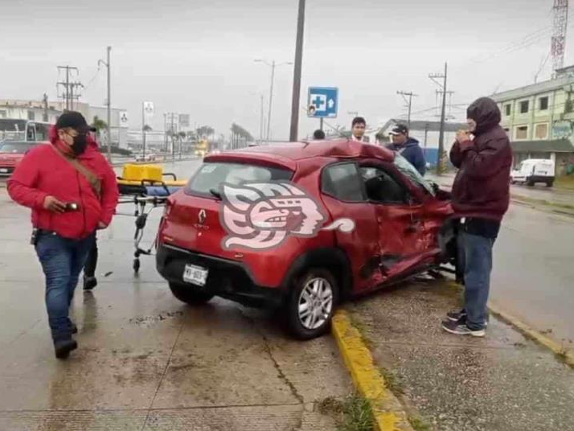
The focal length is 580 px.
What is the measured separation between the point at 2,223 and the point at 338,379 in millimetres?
9074

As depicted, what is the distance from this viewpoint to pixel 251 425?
340 centimetres

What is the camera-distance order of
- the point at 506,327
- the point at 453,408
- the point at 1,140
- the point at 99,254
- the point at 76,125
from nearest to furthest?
1. the point at 453,408
2. the point at 76,125
3. the point at 506,327
4. the point at 99,254
5. the point at 1,140

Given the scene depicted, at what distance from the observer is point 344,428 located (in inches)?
132

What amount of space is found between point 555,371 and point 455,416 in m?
1.16

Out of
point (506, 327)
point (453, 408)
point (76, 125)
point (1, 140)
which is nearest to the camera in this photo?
point (453, 408)

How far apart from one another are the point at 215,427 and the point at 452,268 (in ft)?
15.3

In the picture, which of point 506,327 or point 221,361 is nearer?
point 221,361

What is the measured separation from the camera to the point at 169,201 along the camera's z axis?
17.3 feet

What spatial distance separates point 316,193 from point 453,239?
2.30 metres

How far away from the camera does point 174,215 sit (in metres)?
5.12

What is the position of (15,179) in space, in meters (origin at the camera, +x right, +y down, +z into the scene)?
(-1.91, -0.25, 4.06)

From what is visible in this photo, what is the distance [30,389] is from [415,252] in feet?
12.4

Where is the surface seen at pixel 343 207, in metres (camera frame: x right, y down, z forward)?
(0.50, -0.07, 5.06)

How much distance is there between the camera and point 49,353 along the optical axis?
4428mm

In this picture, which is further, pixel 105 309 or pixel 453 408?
pixel 105 309

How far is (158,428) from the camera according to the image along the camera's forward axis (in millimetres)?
3342

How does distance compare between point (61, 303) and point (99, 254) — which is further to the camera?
point (99, 254)

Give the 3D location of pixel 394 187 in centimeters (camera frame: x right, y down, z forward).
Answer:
(109, -28, 590)

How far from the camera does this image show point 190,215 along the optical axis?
4932mm

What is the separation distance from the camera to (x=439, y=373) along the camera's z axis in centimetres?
400

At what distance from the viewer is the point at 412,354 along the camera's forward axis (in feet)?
14.3

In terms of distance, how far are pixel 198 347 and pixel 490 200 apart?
260 cm
